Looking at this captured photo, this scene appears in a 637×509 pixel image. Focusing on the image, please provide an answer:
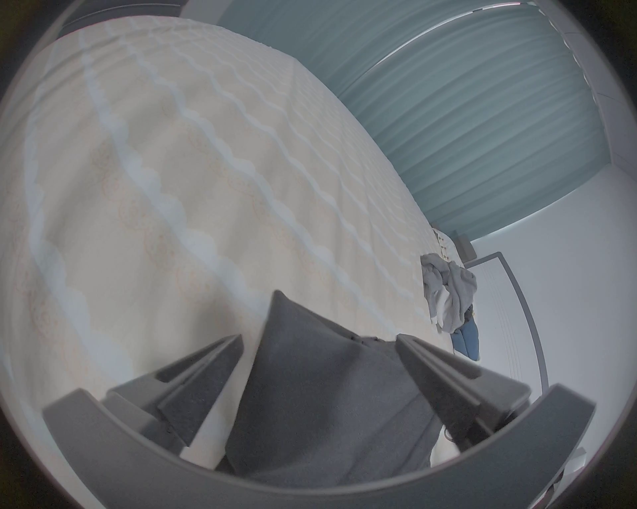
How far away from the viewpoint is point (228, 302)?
9.1cm

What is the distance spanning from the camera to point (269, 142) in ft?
0.560

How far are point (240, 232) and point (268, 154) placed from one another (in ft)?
0.337

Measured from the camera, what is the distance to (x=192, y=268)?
3.29 inches

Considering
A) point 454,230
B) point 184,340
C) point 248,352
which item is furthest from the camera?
point 454,230

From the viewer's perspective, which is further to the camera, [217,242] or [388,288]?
[388,288]

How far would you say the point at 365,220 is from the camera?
263 millimetres

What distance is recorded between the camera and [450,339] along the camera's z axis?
0.465 m

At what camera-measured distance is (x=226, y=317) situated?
3.42 inches

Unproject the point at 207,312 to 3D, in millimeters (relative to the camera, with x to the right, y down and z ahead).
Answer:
(-60, 31, 81)

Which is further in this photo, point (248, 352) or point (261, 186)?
point (261, 186)

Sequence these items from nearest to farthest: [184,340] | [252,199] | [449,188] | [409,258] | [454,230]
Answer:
1. [184,340]
2. [252,199]
3. [409,258]
4. [449,188]
5. [454,230]

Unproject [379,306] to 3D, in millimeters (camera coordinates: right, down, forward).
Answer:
(76, 63, 200)

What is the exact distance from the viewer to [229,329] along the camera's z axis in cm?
8.5

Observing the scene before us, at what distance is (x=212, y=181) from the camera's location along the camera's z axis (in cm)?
10.9

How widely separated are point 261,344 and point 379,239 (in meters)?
0.240

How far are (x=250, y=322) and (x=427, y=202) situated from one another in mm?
1638

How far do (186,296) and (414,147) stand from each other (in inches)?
60.49

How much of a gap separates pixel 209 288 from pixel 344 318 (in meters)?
0.115

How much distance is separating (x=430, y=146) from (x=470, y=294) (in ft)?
3.994

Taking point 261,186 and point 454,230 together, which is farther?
point 454,230

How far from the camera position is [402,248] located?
13.52 inches

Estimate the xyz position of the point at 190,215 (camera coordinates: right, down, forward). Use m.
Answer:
(-0.079, -0.025, 0.092)
